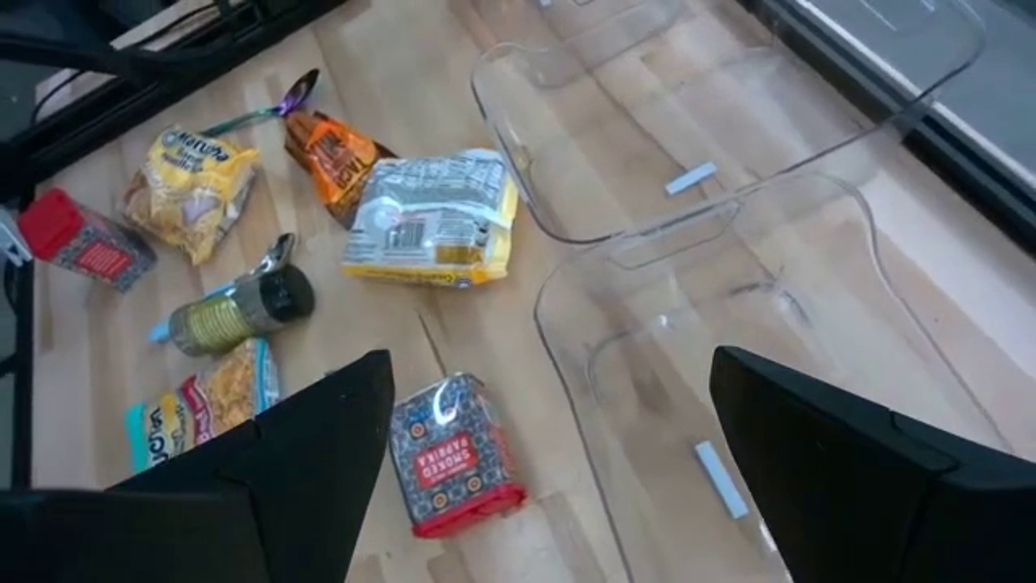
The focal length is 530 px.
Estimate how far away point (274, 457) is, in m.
0.064
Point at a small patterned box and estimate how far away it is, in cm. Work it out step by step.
Pixel: (450, 455)
Edges: (423, 390), (474, 523)
Size in the image = sqrt((474 - 423)^2 + (523 - 390)^2) = 142 px
Physical size ≈ 8.4 cm
Depth = focal length * physical size / size in the image = 530 * 8.4 / 142 = 31.4 cm
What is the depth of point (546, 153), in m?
0.437
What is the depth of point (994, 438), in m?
0.284
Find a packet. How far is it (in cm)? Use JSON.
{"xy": [232, 391], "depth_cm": 37.4}
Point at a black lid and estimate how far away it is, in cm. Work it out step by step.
Pixel: (285, 290)
Edges: (262, 304), (309, 285)
Size in the image = sqrt((309 - 262)^2 + (304 - 285)^2) = 51 px
Physical size ≈ 3.8 cm
Depth = focal length * physical size / size in the image = 530 * 3.8 / 51 = 39.5 cm
